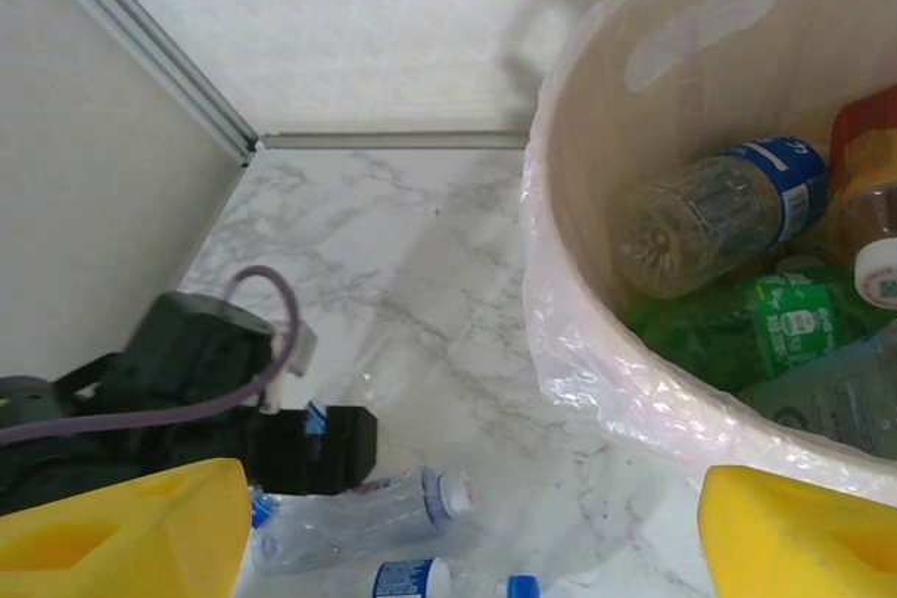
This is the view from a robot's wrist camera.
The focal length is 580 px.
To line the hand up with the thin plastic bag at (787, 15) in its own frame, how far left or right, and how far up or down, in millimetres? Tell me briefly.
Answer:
Move 162 millimetres right and 68 millimetres up.
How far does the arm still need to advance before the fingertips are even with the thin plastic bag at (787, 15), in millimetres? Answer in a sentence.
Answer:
Counting only the direction the gripper points, the thin plastic bag at (787, 15) is ahead of the jaw tips by 260 millimetres.
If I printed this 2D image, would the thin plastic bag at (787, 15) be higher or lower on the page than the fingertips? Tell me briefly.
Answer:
In the 2D image, the thin plastic bag at (787, 15) appears higher than the fingertips.
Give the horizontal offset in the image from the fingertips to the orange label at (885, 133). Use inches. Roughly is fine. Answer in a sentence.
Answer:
Relative to the jaws, the side-to-side position of the orange label at (885, 133) is 8 inches right.
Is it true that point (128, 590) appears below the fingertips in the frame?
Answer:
Yes.
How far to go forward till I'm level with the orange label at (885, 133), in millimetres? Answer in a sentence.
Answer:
The fingertips would come level with the orange label at (885, 133) after a forward move of 228 millimetres.
